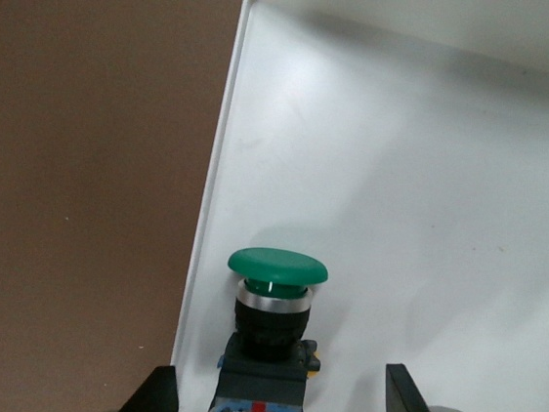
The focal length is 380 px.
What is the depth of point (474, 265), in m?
0.171
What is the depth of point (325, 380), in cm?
17.2
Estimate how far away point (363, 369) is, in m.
0.173
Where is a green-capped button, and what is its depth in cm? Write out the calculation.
Location: (274, 272)
Edge pixels: (230, 267), (326, 279)
Size in the image = sqrt((326 - 230)^2 + (279 - 267)^2) = 97 px
True size ≈ 3.6 cm
Depth = focal length * true size / size in the image = 380 * 3.6 / 97 = 14.1 cm
